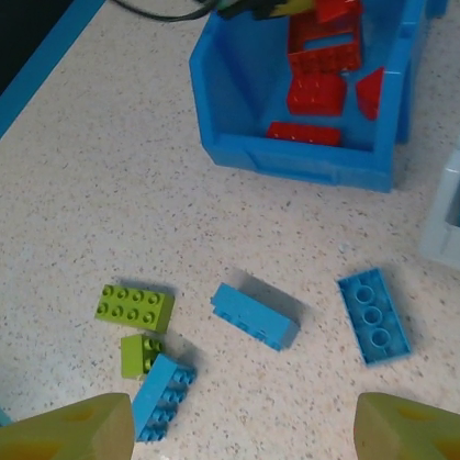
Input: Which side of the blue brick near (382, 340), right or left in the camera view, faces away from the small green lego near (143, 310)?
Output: Right.
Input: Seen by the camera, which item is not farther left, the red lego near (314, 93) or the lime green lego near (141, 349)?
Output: The red lego.
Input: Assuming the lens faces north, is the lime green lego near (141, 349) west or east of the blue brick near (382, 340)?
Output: West.
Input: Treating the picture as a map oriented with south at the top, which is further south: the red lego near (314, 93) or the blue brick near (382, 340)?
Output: The red lego.
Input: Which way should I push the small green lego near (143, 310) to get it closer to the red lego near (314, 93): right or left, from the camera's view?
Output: Right.
